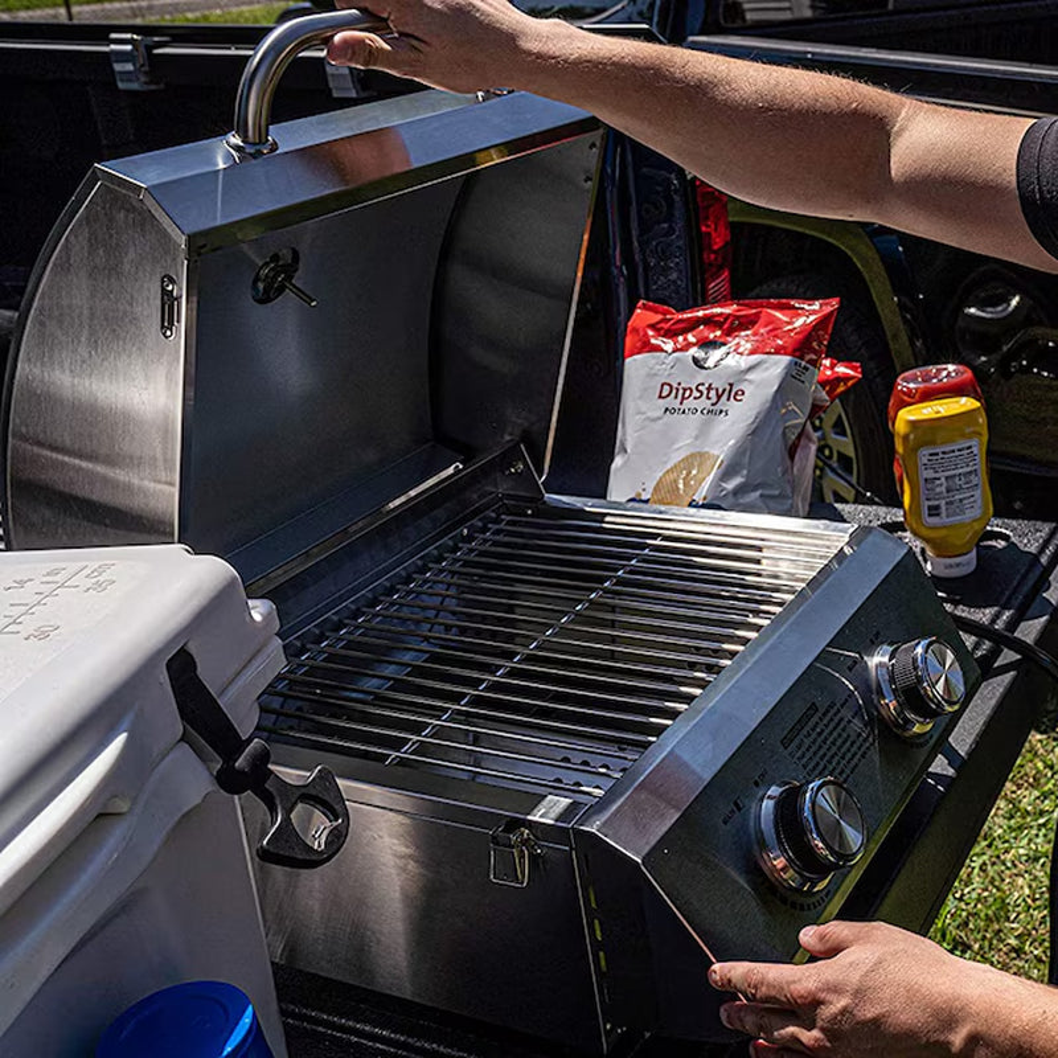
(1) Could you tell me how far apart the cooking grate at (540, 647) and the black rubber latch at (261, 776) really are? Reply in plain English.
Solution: 1.4 feet or so.
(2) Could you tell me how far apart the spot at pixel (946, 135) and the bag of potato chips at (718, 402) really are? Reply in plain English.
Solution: 1.2 feet or so.
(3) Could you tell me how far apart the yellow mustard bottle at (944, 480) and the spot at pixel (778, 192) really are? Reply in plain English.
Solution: 1.0 feet or so.
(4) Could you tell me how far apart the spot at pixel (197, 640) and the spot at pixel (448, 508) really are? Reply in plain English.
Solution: 2.0 feet or so.
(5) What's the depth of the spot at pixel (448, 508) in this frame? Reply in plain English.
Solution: About 6.2 feet from the camera.
